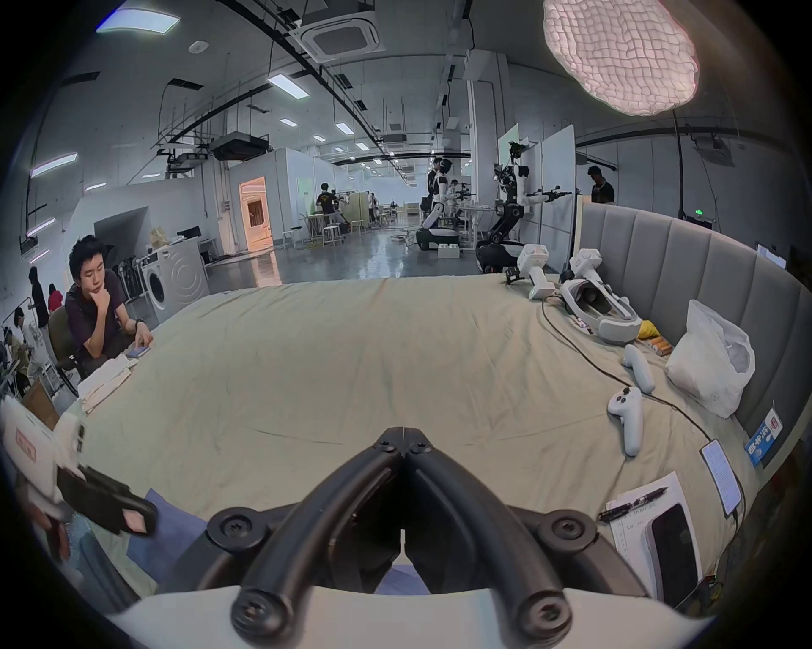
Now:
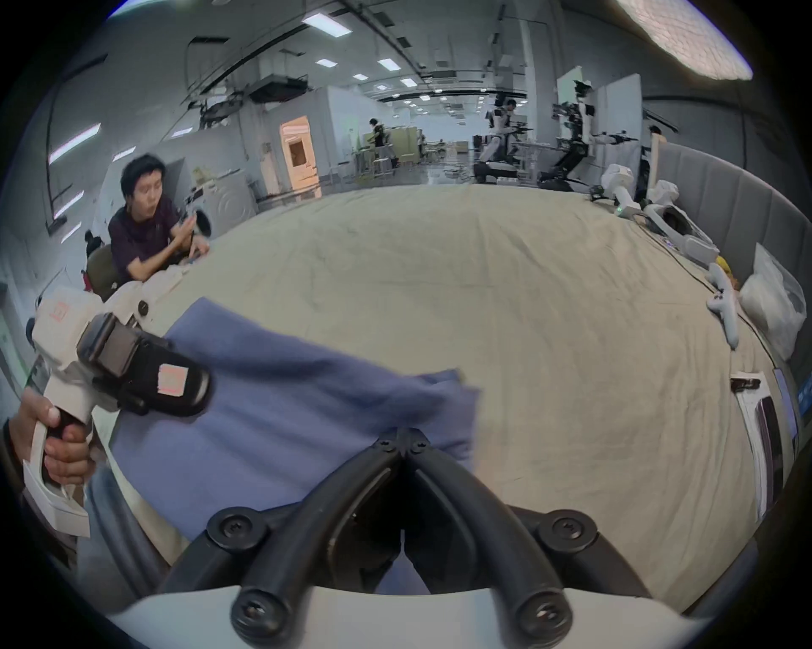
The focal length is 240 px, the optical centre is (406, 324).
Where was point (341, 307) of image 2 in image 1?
[233, 454]
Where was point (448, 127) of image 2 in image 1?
[400, 189]
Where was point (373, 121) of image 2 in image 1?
[325, 186]
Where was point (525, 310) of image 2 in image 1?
hidden
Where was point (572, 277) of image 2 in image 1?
[423, 424]
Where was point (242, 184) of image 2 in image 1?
[195, 251]
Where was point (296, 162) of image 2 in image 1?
[253, 222]
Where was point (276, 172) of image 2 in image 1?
[234, 232]
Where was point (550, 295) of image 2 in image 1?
hidden
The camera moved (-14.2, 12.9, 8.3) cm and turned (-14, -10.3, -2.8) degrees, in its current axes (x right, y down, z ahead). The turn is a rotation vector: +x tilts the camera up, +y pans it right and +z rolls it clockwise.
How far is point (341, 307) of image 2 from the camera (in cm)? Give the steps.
In image 1: (233, 454)
Lens distortion: too large to triangulate
Depth ≈ 26.8 cm
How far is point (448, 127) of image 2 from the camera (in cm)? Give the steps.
In image 1: (400, 189)
Lens distortion: too large to triangulate
Depth ≈ 471.0 cm
